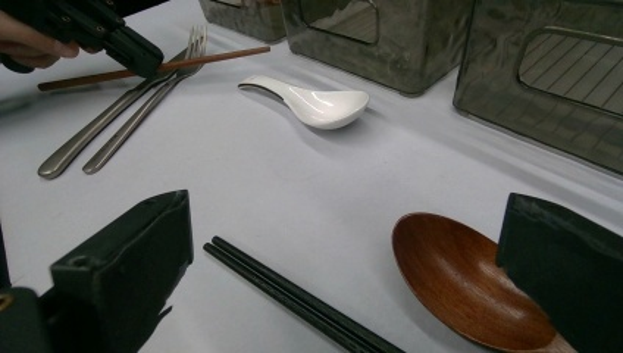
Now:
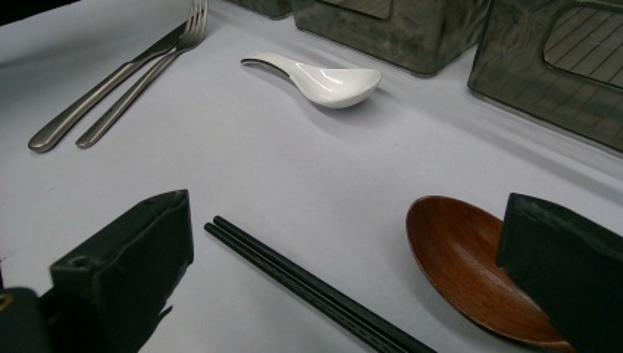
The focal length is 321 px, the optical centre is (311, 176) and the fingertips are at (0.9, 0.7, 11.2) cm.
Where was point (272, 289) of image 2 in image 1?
[267, 305]
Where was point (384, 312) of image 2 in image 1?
[373, 325]
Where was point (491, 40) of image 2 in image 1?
[471, 62]
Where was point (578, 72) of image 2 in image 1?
[553, 92]
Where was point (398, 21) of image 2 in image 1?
[385, 45]
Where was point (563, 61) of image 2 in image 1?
[539, 81]
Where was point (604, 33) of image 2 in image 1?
[575, 56]
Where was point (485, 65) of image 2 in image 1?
[468, 85]
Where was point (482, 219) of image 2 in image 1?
[465, 234]
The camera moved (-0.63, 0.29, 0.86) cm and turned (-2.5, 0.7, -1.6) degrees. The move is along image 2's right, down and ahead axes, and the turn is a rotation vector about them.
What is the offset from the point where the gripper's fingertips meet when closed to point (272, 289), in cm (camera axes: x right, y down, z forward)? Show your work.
In image 1: (267, 305)
Lens distortion: small
Corrected for the turn = (267, 305) rotated by (2.5, -0.7, 1.6) degrees = (260, 288)
Shift in x = 260 - 272 = -12 px
Pixels from centre = 260 - 311 = -51 px
Depth = (focal length * move right - pixels from centre * move ahead) / shift = (321 * (-0.63) - (-51) * 0.86) / (-12) = (-202.23 - (-43.86)) / (-12) = -158.37 / (-12) = 13.2 cm
Right of the camera = (x - centre x) * depth / focal length = (272 - 311) * 13.2 / 321 = -1.6 cm
Down from the camera = (y - centre y) * depth / focal length = (289 - 176) * 13.2 / 321 = 4.6 cm
Offset = (right, down, depth) - fingertips = (-1.6, 4.6, 13.2) - (0.9, 0.7, 11.2) = (-2.5, 3.9, 2.0) cm
Between the fingers? no
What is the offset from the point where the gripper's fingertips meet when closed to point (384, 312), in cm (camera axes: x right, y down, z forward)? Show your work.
In image 1: (373, 325)
Lens distortion: small
Corrected for the turn = (373, 325) rotated by (2.5, -0.7, 1.6) degrees = (364, 310)
Shift in x = 364 - 384 = -20 px
Pixels from centre = 364 - 311 = 53 px
Depth = (focal length * move right - pixels from centre * move ahead) / shift = (321 * (-0.63) - 53 * 0.86) / (-20) = (-202.23 - 45.58) / (-20) = -247.81 / (-20) = 12.4 cm
Right of the camera = (x - centre x) * depth / focal length = (384 - 311) * 12.4 / 321 = 2.8 cm
Down from the camera = (y - centre y) * depth / focal length = (312 - 176) * 12.4 / 321 = 5.3 cm
Offset = (right, down, depth) - fingertips = (2.8, 5.3, 12.4) - (0.9, 0.7, 11.2) = (1.9, 4.6, 1.2) cm
Between the fingers? no
